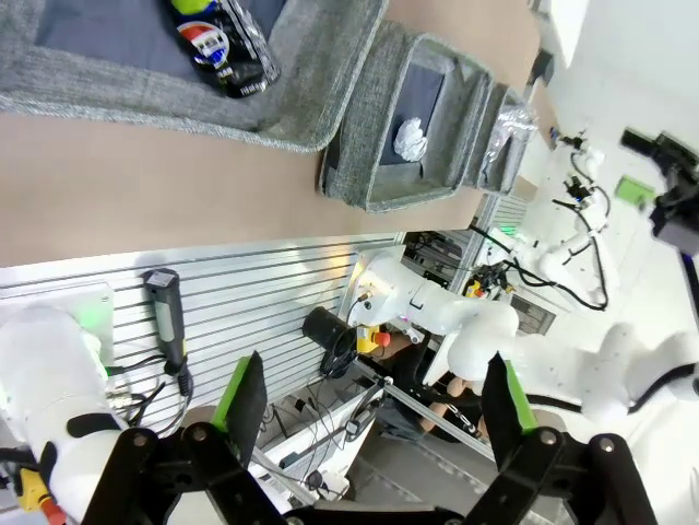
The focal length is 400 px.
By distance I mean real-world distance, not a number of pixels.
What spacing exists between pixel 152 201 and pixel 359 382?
105.5cm

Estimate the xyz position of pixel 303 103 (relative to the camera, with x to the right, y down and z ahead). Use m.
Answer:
(-0.041, -0.161, 0.356)

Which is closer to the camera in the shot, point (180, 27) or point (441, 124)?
point (180, 27)

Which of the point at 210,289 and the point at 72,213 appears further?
the point at 210,289

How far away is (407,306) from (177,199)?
714mm

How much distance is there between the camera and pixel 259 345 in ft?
2.695

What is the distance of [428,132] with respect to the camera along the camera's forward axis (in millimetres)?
622

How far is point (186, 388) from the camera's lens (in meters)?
0.647

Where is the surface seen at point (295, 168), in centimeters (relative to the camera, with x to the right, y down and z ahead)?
(-6.7, -13.6, 51.4)

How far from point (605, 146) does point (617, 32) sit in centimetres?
116.8

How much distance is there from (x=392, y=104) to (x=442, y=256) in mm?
1868

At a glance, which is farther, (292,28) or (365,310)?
(365,310)

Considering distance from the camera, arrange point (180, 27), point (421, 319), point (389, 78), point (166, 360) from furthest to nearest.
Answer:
1. point (421, 319)
2. point (166, 360)
3. point (389, 78)
4. point (180, 27)

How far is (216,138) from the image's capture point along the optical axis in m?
0.379

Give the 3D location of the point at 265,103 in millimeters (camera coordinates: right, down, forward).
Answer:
(-77, -162, 355)

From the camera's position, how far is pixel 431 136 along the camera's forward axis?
624 mm

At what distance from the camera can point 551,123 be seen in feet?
6.899

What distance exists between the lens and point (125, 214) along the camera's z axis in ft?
1.062

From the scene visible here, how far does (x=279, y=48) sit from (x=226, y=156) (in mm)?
130

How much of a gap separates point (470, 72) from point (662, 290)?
370.1 centimetres

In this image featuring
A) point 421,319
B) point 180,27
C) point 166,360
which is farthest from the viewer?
point 421,319

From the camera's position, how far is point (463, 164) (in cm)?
61.9

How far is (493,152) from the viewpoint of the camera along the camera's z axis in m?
0.795
